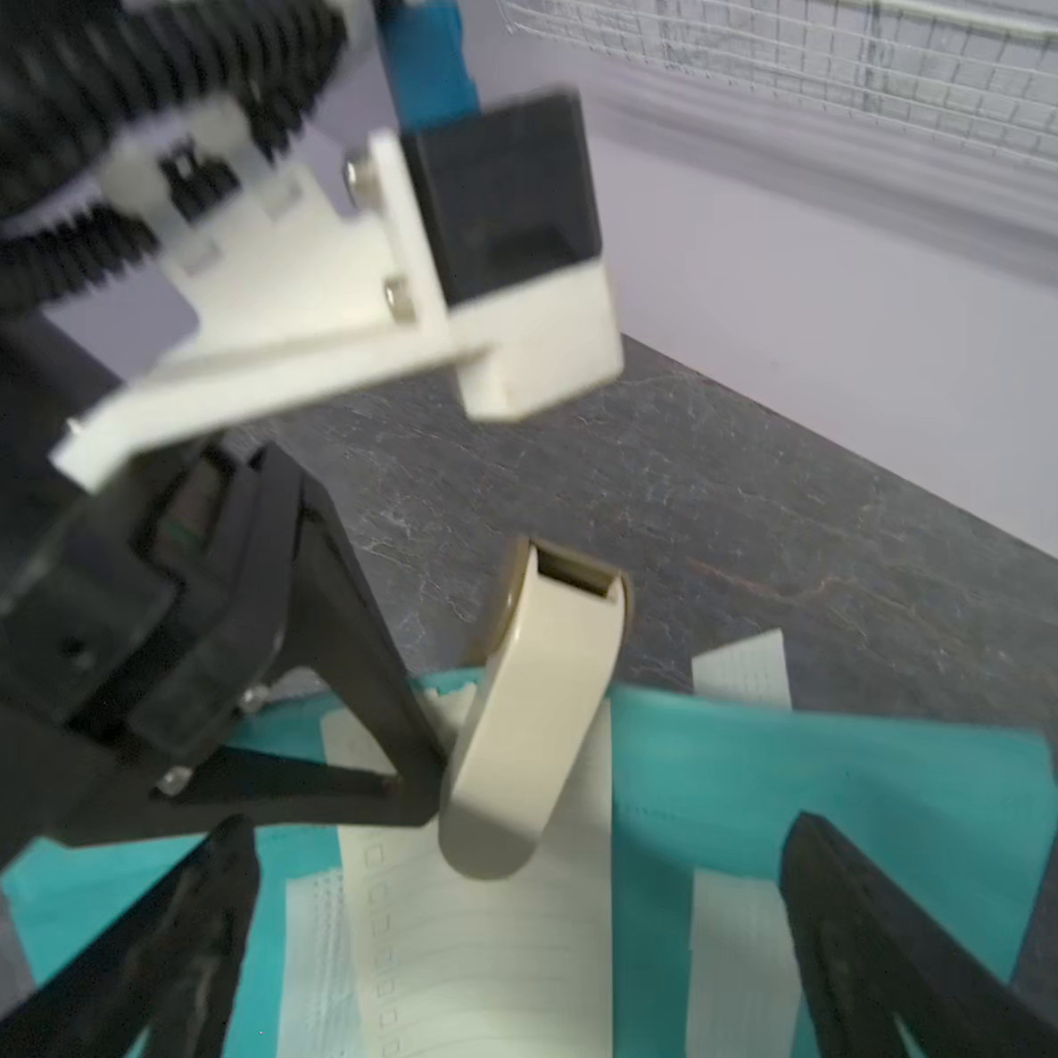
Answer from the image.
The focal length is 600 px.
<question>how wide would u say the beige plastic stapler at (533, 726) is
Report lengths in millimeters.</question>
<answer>25 millimeters</answer>
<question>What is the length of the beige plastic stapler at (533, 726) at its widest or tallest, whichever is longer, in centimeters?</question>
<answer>7.1 centimeters</answer>
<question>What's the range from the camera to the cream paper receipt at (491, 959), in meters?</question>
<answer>0.143 meters</answer>
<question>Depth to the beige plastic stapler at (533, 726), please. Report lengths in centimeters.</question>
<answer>12.6 centimeters</answer>
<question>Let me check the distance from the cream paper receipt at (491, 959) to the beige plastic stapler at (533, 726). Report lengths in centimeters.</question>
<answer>6.0 centimeters</answer>
